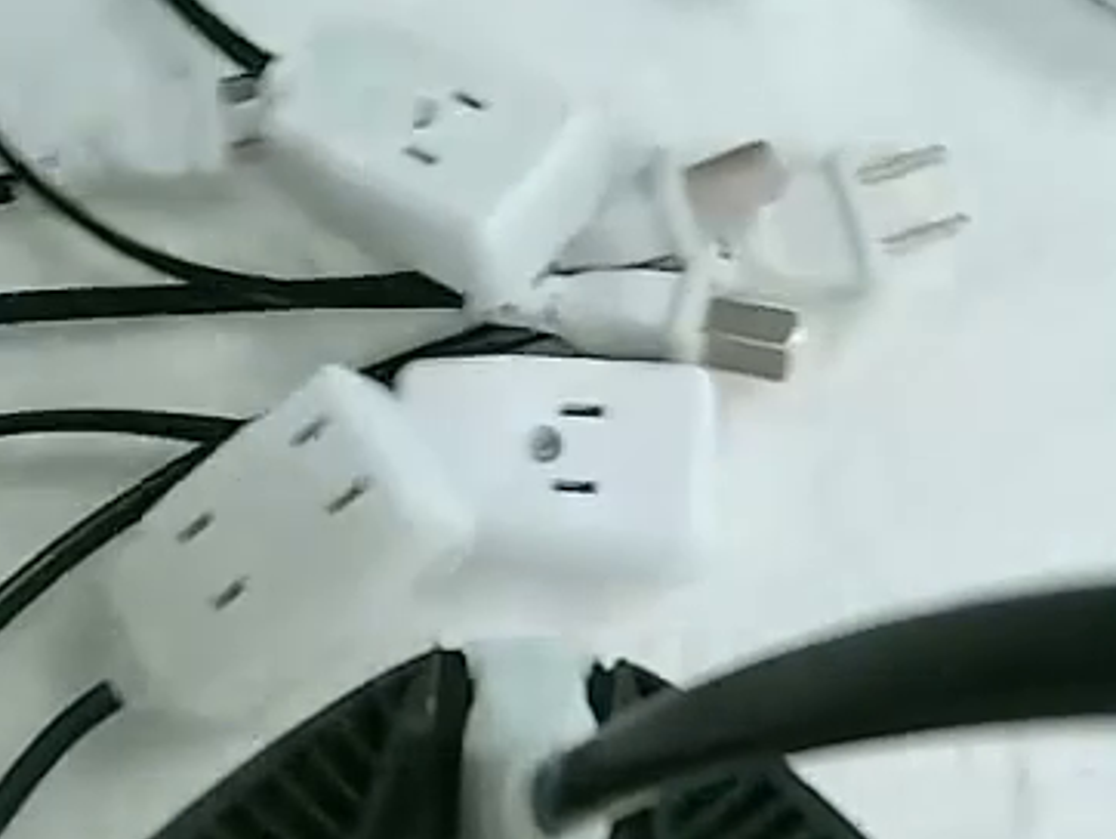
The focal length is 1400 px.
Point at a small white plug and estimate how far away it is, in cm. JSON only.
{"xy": [454, 161], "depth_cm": 20.9}
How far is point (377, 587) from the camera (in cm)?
19.1
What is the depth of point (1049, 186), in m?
0.235
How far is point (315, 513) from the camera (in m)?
0.193
